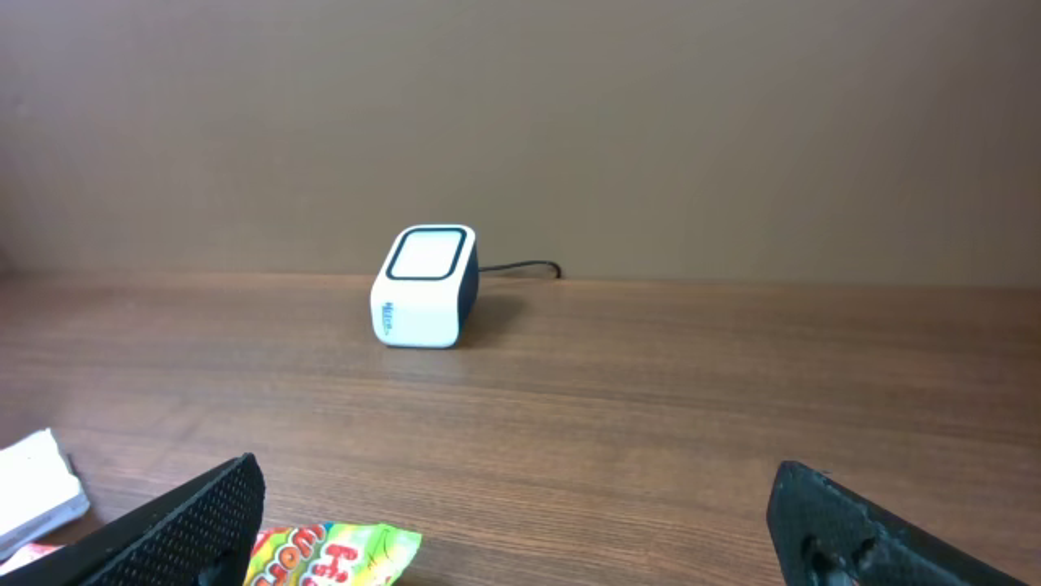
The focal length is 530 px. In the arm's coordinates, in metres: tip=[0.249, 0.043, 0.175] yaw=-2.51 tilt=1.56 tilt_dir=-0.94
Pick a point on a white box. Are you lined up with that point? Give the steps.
White box: pixel (33, 487)
Going straight down, the gripper lands: below the picture
Offset right in the picture ≈ -0.330 m
Offset up in the picture ≈ 0.182 m
Picture right, in the arm's axes = (cos(yaw), sin(yaw)) = (cos(-2.51), sin(-2.51)) = (-0.807, -0.590)
Picture up, in the arm's axes = (-sin(yaw), cos(yaw)) = (0.590, -0.807)
Move = offset right × picture right + offset up × picture up = -0.330 × (-0.807, -0.590) + 0.182 × (0.590, -0.807) = (0.374, 0.048) m
Target = tip + move = (0.249, 0.043) + (0.374, 0.048) = (0.623, 0.091) m
Length of the move = √(0.374² + 0.048²) = 0.377 m
Lined up (within 0.02 m)? 0.377 ≥ 0.02, so no
